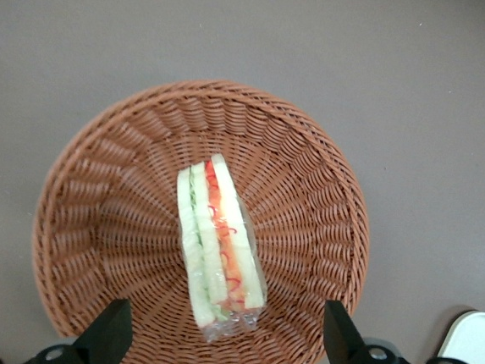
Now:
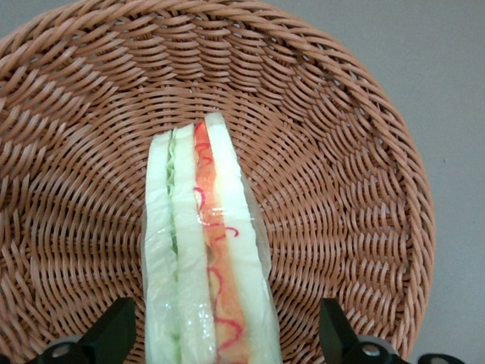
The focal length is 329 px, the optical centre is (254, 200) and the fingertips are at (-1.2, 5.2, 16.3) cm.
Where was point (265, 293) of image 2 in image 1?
[252, 262]
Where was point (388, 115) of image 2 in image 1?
[330, 148]
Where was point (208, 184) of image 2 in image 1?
[216, 202]
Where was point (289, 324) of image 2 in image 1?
[279, 291]
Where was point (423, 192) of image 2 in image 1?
[357, 196]
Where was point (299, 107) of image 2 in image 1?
[273, 143]
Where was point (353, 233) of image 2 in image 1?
[319, 225]
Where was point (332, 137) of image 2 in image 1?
[298, 161]
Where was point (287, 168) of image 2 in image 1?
[269, 184]
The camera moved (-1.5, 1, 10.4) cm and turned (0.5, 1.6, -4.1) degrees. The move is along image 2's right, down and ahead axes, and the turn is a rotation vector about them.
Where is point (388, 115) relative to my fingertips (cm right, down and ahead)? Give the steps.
Match in image 1: (330, 148)
Lens distortion: small
Corrected for the turn = (330, 148) rotated by (-0.5, -1.6, 4.1) degrees = (324, 156)
Parallax in x = 324 - 388 = -64 px
Pixels from centre = 324 - 254 = 70 px
Depth = (focal length · move right - pixels from centre · move ahead) / parallax = (329 · (-1.5) - 70 · 10.4) / (-64) = (-493.5 - 728) / (-64) = -1221.5 / (-64) = 19.1 cm
Right of the camera = (x - centre x) · depth / focal length = (388 - 254) · 19.1 / 329 = 7.8 cm
Down from the camera = (y - centre y) · depth / focal length = (115 - 200) · 19.1 / 329 = -4.9 cm
Offset = (right, down, depth) - fingertips = (7.8, -4.9, 19.1) - (-1.2, 5.2, 16.3) = (9.0, -10.1, 2.8) cm
Is that point where the fingertips would close? no
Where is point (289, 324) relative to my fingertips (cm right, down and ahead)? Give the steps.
Match in image 1: (279, 291)
Lens distortion: small
Corrected for the turn = (279, 291) rotated by (-0.5, -1.6, 4.1) degrees = (263, 295)
Parallax in y = 295 - 324 = -29 px
Pixels from centre = 295 - 200 = 95 px
Depth = (focal length · move down - pixels from centre · move ahead) / parallax = (329 · 1 - 95 · 10.4) / (-29) = (329 - 988) / (-29) = -659 / (-29) = 22.7 cm
Right of the camera = (x - centre x) · depth / focal length = (289 - 254) · 22.7 / 329 = 2.4 cm
Down from the camera = (y - centre y) · depth / focal length = (324 - 200) · 22.7 / 329 = 8.6 cm
Offset = (right, down, depth) - fingertips = (2.4, 8.6, 22.7) - (-1.2, 5.2, 16.3) = (3.6, 3.4, 6.4) cm
Is that point where the fingertips would close? no
